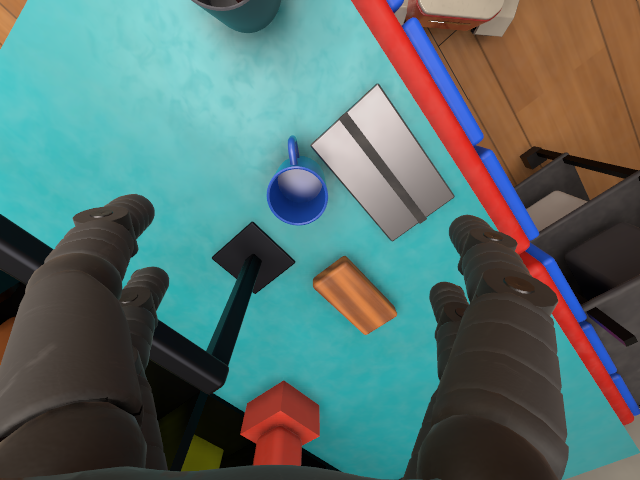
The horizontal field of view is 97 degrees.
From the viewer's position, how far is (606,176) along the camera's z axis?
1.384 m

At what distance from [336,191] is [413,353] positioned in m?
0.459

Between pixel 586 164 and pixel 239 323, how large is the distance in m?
1.329

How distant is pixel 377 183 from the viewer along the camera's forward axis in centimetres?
49.5

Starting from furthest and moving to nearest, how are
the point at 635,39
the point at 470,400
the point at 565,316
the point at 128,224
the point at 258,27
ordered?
the point at 635,39, the point at 565,316, the point at 258,27, the point at 128,224, the point at 470,400

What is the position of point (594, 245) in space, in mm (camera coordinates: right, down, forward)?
(882, 18, 908)

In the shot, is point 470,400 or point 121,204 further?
point 121,204

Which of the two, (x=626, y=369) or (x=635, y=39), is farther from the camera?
(x=635, y=39)

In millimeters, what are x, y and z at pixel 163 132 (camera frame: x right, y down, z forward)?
(-254, -175, 460)

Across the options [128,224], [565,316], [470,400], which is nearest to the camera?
[470,400]

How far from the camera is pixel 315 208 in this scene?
0.459 m

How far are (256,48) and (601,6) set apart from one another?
1487 mm

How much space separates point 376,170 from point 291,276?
271mm

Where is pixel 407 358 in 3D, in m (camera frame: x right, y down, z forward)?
(0.218, 0.295, 0.704)

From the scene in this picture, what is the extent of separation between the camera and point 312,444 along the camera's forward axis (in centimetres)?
86.6

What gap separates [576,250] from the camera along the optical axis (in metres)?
0.936

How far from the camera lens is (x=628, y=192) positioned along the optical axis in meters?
0.895

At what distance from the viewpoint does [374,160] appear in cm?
47.4

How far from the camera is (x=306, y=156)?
480mm

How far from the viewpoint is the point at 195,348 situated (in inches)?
11.63

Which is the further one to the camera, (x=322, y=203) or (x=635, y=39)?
(x=635, y=39)

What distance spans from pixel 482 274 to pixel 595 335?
3.246 feet
